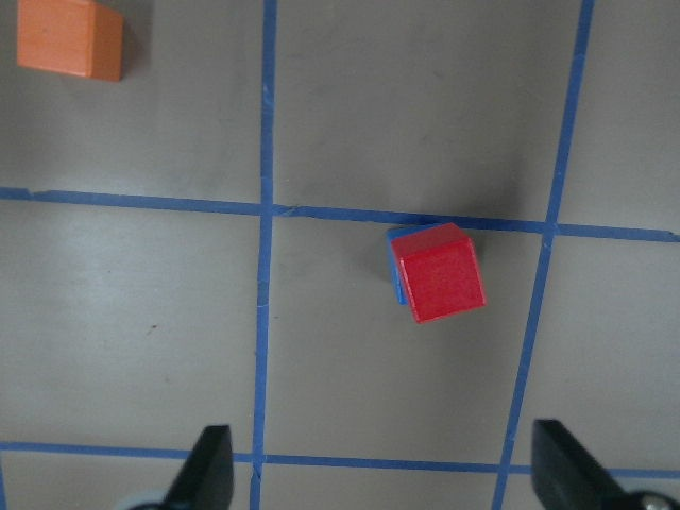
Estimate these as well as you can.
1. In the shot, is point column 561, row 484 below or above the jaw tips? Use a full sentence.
In the shot, point column 561, row 484 is below the jaw tips.
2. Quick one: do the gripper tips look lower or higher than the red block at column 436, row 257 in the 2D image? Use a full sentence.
The gripper tips are lower in the 2D image.
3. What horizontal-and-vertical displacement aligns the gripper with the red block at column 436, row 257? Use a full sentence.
The end effector points straight at the red block at column 436, row 257 after shifting 4.8 cm right and 3.8 cm up.
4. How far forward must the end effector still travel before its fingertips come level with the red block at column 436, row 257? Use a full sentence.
Along the gripper's pointing direction, the red block at column 436, row 257 lies ahead of the fingertips by 16.4 cm.
